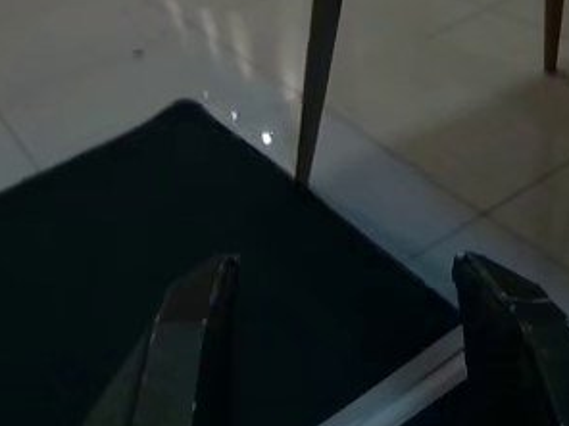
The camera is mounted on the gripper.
How far does the spot at (395, 415) lie from the point of view of this shot? Roughly is fine. Reply in plain English.
Answer: From the lens, the spot at (395, 415) is about 1.05 metres away.
What's the distance from my viewpoint to the spot at (535, 380)? Roughly is fine. Reply in plain English.
Answer: The camera is separated from the spot at (535, 380) by 0.08 metres.
Let me know the depth of the spot at (172, 361). Roughly is fine. Reply in plain English.
Answer: Along the camera's viewing axis, the spot at (172, 361) is 0.08 metres out.
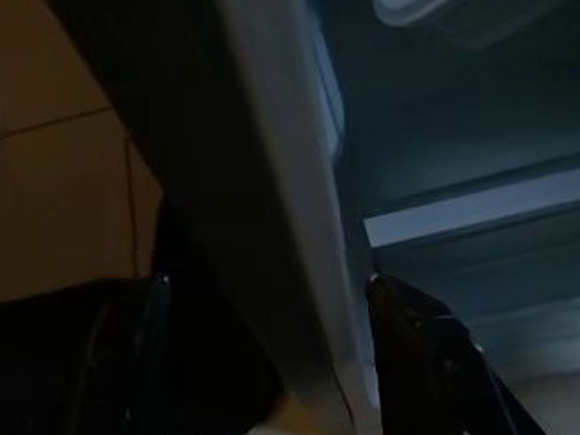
How far does the spot at (238, 236) lie from the point of view of this shot? Roughly is fine. Reply in plain English.
Answer: From the lens, the spot at (238, 236) is about 0.17 metres away.
What's the distance from my viewpoint to the spot at (275, 280)? Roughly is fine. Reply in plain English.
Answer: The camera is separated from the spot at (275, 280) by 0.20 metres.
Let me know the depth of the spot at (145, 152). Roughly is fine. Reply in plain English.
Answer: Along the camera's viewing axis, the spot at (145, 152) is 0.14 metres out.
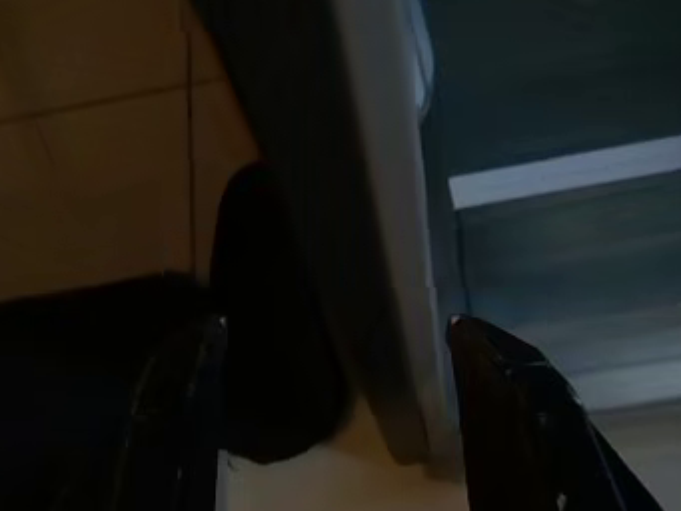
How far does the spot at (196, 112) lie from the point of view of this shot? Roughly is fine. Reply in plain English.
Answer: From the lens, the spot at (196, 112) is about 0.74 metres away.
What's the distance from my viewpoint to the spot at (460, 380)? Roughly is fine. Reply in plain English.
Answer: The camera is separated from the spot at (460, 380) by 0.11 metres.
Let me know the depth of the spot at (320, 248). Roughly is fine. Reply in plain English.
Answer: Along the camera's viewing axis, the spot at (320, 248) is 0.23 metres out.
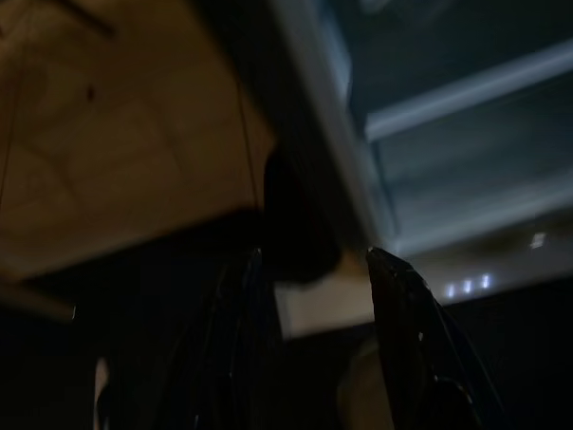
How far does the spot at (131, 97) lie from the point of view of this shot? Roughly is fine. Reply in plain English.
Answer: From the lens, the spot at (131, 97) is about 0.85 metres away.
What's the distance from my viewpoint to the spot at (129, 128)? Roughly is fine. Reply in plain English.
Answer: The camera is separated from the spot at (129, 128) by 0.83 metres.
Let me know the depth of the spot at (169, 102). Roughly is fine. Reply in plain English.
Answer: Along the camera's viewing axis, the spot at (169, 102) is 0.82 metres out.
